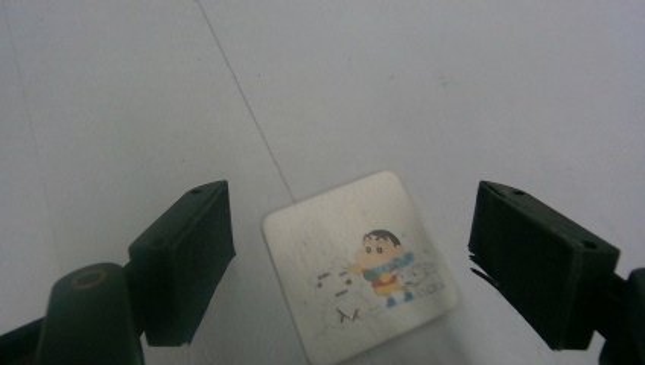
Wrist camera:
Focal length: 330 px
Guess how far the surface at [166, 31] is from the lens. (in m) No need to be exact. 0.16 m.
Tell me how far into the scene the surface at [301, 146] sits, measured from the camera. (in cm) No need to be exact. 14 cm.
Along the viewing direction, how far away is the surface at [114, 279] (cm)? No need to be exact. 6 cm.
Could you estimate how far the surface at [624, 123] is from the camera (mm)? 146 mm.
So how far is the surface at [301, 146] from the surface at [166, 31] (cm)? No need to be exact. 9 cm.
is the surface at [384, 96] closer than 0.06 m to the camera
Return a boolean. False
